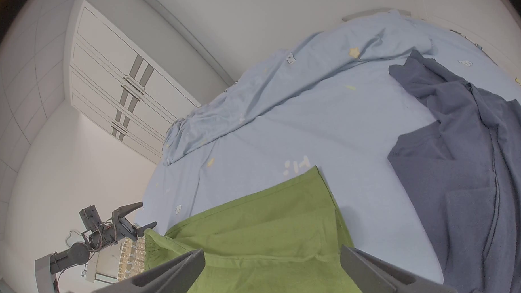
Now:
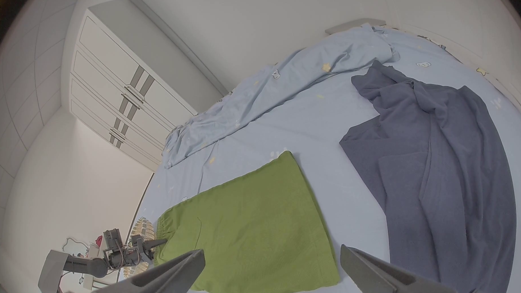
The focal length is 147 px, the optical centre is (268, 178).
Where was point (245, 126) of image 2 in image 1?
[252, 122]
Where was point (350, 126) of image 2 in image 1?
[400, 133]
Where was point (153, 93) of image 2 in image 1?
[152, 83]
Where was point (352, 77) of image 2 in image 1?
[390, 67]
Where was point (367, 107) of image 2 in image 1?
[416, 108]
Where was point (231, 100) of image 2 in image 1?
[236, 90]
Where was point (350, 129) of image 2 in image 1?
[400, 138]
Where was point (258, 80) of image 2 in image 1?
[268, 67]
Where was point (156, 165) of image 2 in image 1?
[159, 158]
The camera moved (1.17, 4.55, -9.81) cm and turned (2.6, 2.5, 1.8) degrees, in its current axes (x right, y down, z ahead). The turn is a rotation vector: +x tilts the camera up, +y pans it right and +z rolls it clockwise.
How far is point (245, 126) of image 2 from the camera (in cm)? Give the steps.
In image 1: (252, 122)
Lens distortion: small
Corrected for the turn = (252, 122) rotated by (-2.6, -2.5, -1.8) degrees = (244, 130)
Shift in y = 130 - 126 = 4 px, too small to triangulate
Depth by eye ≈ 53.5 cm
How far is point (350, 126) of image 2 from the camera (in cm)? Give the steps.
In image 1: (400, 133)
Lens distortion: too large to triangulate
Depth by eye ≈ 28.2 cm
